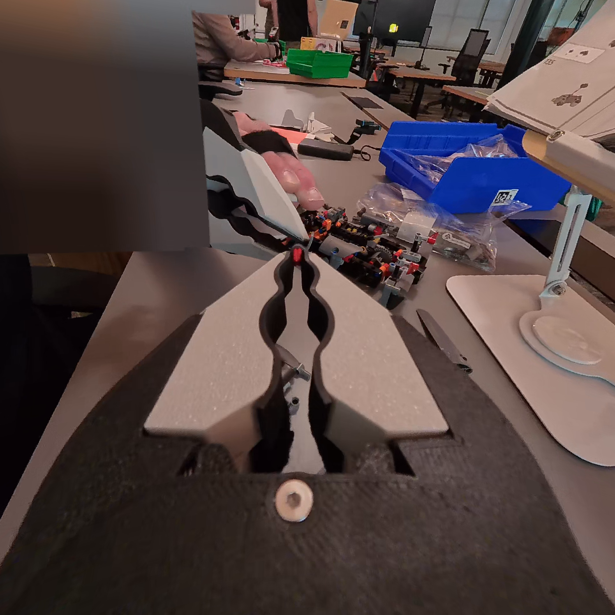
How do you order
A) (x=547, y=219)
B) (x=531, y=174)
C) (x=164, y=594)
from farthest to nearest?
(x=547, y=219)
(x=531, y=174)
(x=164, y=594)

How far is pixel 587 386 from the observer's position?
302mm

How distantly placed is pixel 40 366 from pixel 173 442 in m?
0.341

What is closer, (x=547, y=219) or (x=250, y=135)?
(x=250, y=135)

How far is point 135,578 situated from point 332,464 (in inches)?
8.10

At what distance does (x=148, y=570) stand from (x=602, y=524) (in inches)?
11.82

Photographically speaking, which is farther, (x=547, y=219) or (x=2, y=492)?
(x=547, y=219)

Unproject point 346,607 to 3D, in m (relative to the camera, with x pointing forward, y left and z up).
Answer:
(0.043, -0.005, -0.037)

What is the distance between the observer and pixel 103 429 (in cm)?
6.4

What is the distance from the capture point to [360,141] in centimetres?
85.6

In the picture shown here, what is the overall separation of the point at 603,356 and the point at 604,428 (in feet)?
0.275

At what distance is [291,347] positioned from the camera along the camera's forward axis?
30.4 cm

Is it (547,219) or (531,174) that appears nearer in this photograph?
(531,174)

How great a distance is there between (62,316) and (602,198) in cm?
69.1

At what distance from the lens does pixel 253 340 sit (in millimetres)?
85

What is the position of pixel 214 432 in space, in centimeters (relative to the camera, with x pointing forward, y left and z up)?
(6.5, 1.9, -2.4)

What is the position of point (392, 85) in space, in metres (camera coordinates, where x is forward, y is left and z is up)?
(3.978, -1.106, 2.983)

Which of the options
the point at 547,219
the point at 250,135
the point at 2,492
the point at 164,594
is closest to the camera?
the point at 164,594

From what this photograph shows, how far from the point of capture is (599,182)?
0.812ft

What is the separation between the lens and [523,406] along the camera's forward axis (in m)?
0.285

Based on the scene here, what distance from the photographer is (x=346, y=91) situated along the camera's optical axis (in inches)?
58.61

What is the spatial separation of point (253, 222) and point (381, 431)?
0.168 meters

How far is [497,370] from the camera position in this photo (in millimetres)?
309
